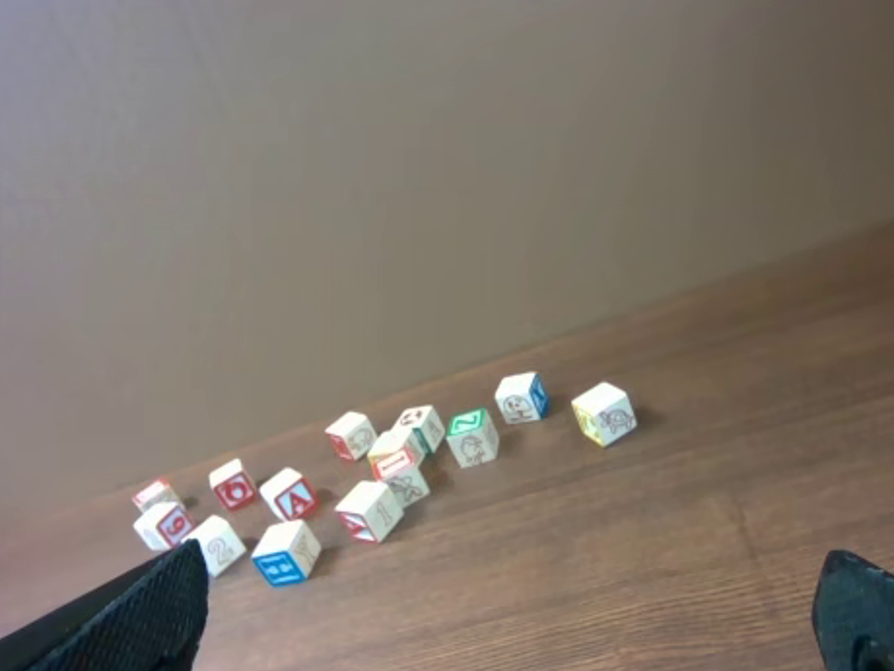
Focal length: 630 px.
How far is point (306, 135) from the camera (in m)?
0.559
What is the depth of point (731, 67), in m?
0.540
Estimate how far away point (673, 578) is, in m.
0.326
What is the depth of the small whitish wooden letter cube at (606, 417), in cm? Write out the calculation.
True span ≈ 4.0 cm
Opposite edges: (590, 389), (619, 438)
Span in pixels = √((619 - 590)² + (438 - 389)²) = 57 px
Depth = focal length × true span / span in pixels = 630 × 4.0 / 57 = 44.2 cm
